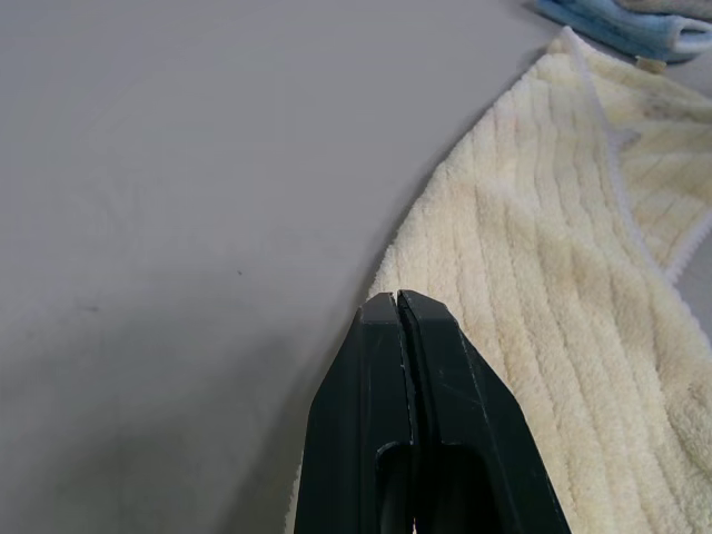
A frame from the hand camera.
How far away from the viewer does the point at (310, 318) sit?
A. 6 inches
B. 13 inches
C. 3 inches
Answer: A. 6 inches
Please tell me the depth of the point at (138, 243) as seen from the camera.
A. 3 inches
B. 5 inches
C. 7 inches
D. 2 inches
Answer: C. 7 inches
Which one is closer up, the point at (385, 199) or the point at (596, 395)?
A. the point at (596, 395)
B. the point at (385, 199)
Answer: A. the point at (596, 395)
